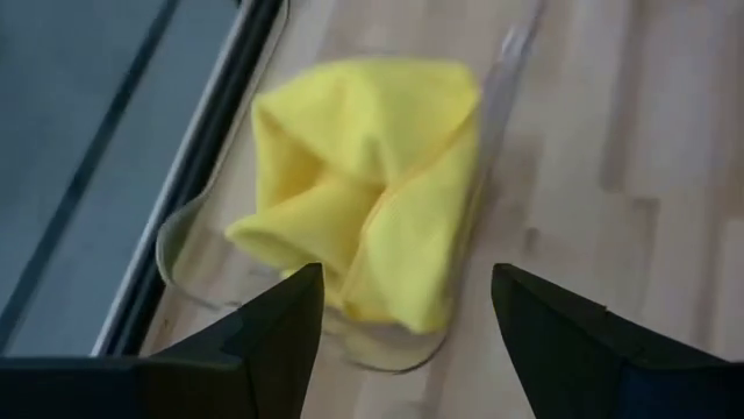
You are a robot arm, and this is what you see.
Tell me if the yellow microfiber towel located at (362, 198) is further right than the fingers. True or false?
false
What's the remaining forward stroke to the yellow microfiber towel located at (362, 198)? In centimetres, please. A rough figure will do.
13cm
